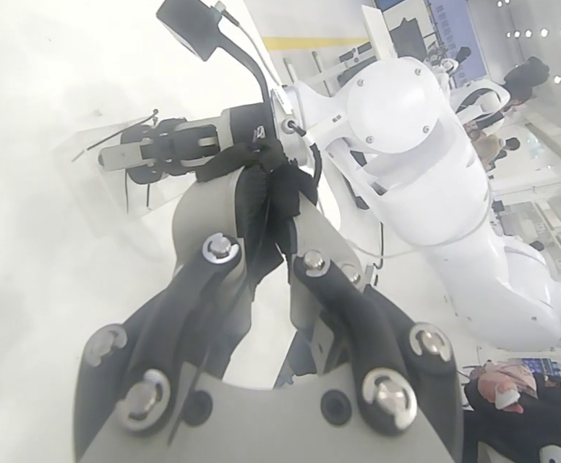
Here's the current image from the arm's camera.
point (434,91) distance from lens - 23.7 centimetres
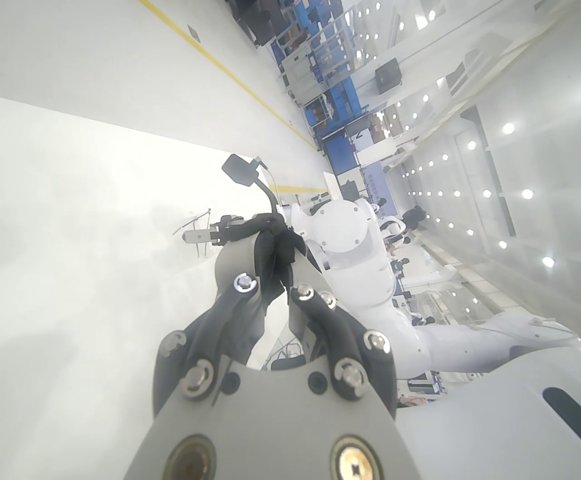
the blue boards at (337,149) distance from lens - 537.3 centimetres
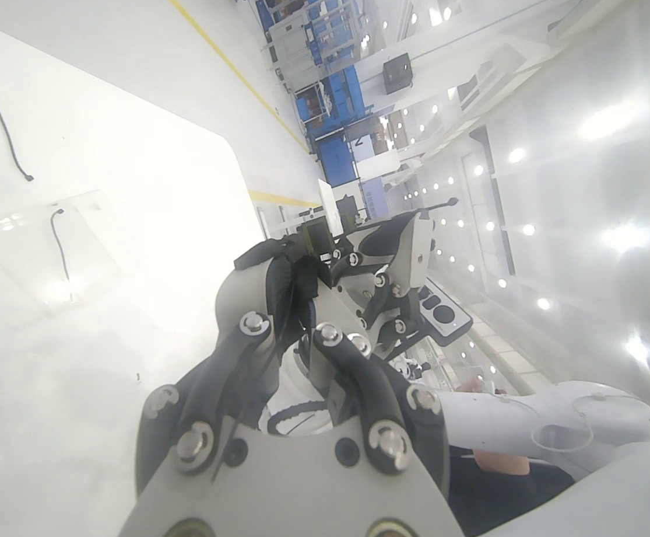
point (582,55) distance from lens - 398.6 centimetres
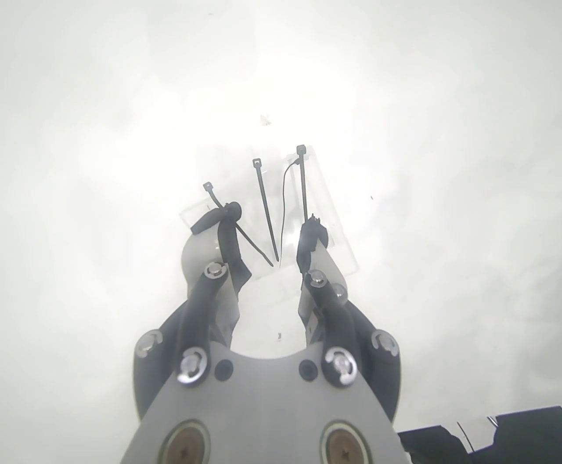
point (286,129) distance from lens - 14.9 centimetres
